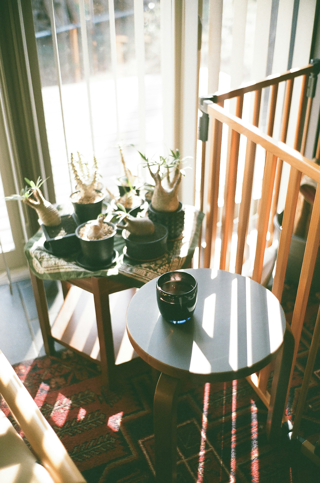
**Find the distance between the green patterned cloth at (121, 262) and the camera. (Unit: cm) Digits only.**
173.3

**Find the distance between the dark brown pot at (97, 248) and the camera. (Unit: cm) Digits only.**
168.5

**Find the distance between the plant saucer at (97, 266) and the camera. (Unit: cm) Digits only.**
171.1

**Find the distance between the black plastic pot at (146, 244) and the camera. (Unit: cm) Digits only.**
169.7

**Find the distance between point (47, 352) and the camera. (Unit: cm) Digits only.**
201.0

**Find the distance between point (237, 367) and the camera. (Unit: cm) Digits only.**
130.7

